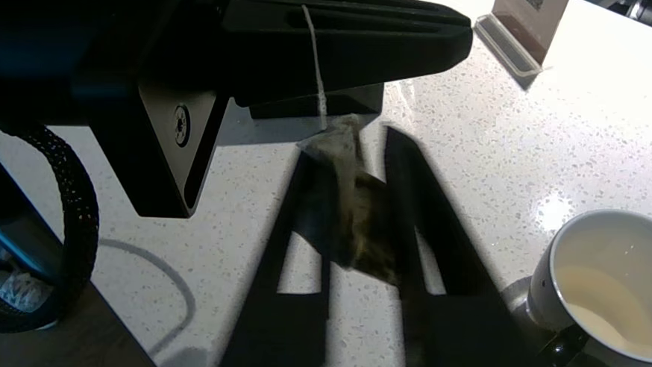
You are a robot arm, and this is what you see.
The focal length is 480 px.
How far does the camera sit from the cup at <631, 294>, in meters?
Somewhere near 0.293m.

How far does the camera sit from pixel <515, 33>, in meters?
Somewhere near 0.521m.

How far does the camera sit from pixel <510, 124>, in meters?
Somewhere near 0.467m.

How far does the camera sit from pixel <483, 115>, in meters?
Somewhere near 0.476m.

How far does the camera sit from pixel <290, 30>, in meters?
Somewhere near 0.146m.

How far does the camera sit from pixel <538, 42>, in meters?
Somewhere near 0.490m.

